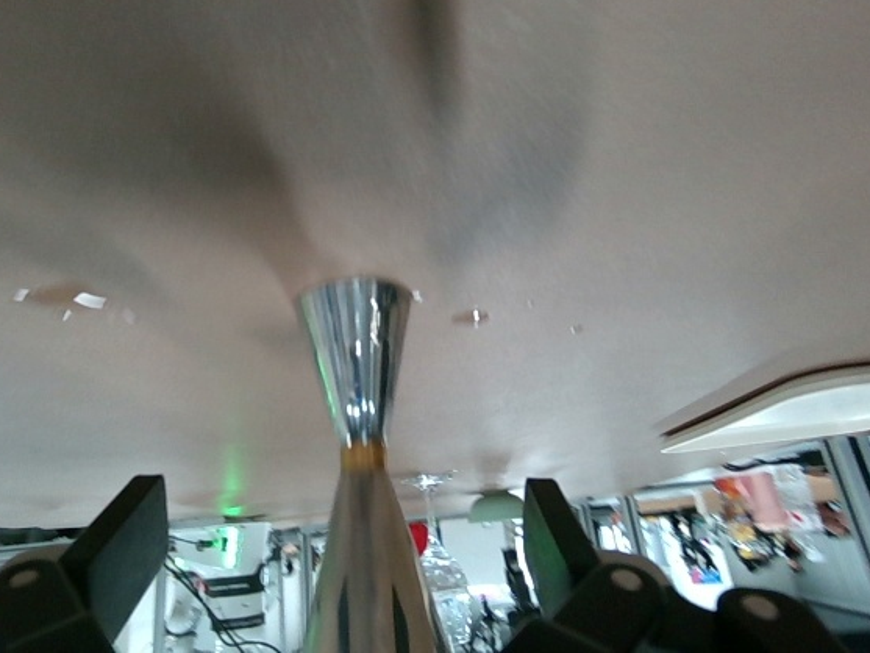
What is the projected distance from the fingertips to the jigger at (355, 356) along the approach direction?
3.1 centimetres

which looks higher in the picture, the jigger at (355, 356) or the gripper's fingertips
the jigger at (355, 356)

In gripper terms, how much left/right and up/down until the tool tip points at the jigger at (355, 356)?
0.2 centimetres to the right and 3.7 centimetres up

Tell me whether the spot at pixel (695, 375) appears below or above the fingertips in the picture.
above

